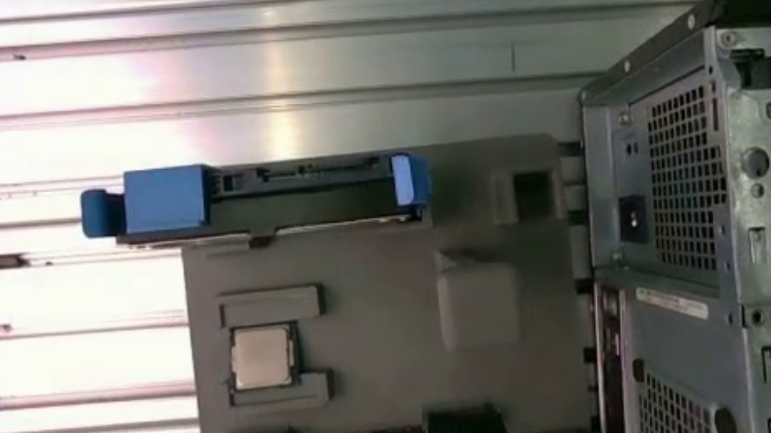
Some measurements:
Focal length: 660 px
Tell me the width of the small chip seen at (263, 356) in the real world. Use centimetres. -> About 3.4 cm.
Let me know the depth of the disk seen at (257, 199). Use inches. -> About 8.8 in.
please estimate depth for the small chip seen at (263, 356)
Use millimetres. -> About 356 mm.
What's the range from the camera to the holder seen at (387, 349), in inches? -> About 14.5 in.
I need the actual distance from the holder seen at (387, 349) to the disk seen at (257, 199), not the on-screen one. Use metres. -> About 0.173 m.
